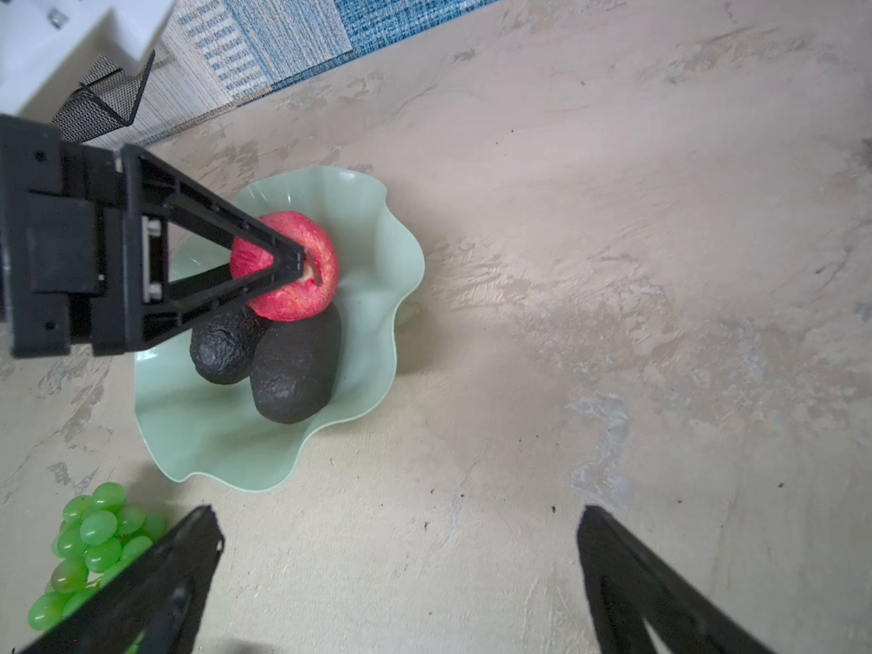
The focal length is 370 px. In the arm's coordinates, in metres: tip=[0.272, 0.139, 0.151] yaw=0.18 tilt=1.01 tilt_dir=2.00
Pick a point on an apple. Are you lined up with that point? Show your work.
Apple: pixel (297, 301)
Where the gripper would land if lowered vertically: (484, 534)
Error right in the picture ≈ -0.085 m
Error up in the picture ≈ 0.116 m
Picture right, in the arm's axes = (cos(yaw), sin(yaw)) = (cos(0.18), sin(0.18)) = (0.984, 0.179)
Picture up, in the arm's axes = (-sin(yaw), cos(yaw)) = (-0.179, 0.984)
Move = error right * picture right + error up * picture up = -0.085 * (0.984, 0.179) + 0.116 * (-0.179, 0.984) = (-0.104, 0.099) m
Target = tip + move = (0.272, 0.139) + (-0.104, 0.099) = (0.168, 0.238) m
Length of the move = sqrt((-0.104)^2 + 0.099^2) = 0.144 m
Lined up (within 0.02 m)? 0.144 >= 0.02, so no
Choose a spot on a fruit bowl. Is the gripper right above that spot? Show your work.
Fruit bowl: pixel (203, 425)
Where the gripper would land if lowered vertically: (484, 534)
Error right in the picture ≈ -0.182 m
Error up in the picture ≈ 0.065 m
Picture right, in the arm's axes = (cos(yaw), sin(yaw)) = (cos(0.18), sin(0.18)) = (0.984, 0.179)
Picture up, in the arm's axes = (-sin(yaw), cos(yaw)) = (-0.179, 0.984)
Move = error right * picture right + error up * picture up = -0.182 * (0.984, 0.179) + 0.065 * (-0.179, 0.984) = (-0.191, 0.031) m
Target = tip + move = (0.272, 0.139) + (-0.191, 0.031) = (0.081, 0.170) m
Length of the move = sqrt((-0.191)^2 + 0.031^2) = 0.193 m
Lined up (within 0.02 m)? 0.193 >= 0.02, so no
